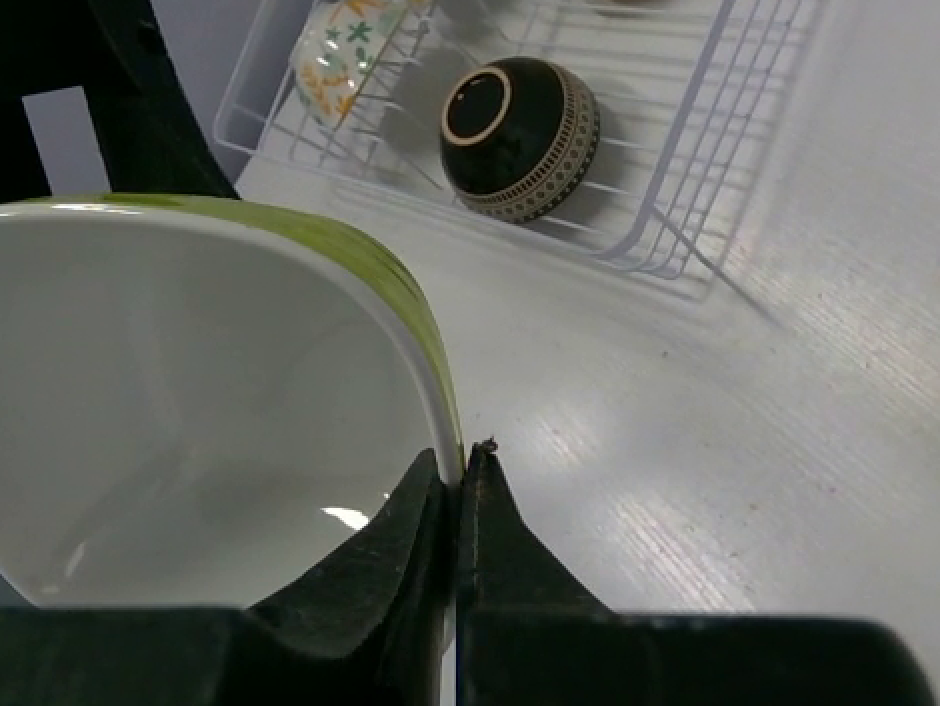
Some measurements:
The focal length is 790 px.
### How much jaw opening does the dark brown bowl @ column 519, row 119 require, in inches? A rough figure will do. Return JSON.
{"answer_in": 4}

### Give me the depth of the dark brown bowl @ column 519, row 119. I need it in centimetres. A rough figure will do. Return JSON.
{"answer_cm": 48}

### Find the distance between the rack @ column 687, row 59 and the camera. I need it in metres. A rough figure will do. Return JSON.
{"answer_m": 0.51}

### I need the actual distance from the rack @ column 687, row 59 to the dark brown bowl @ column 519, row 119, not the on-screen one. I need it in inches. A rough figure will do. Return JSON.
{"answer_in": 5}

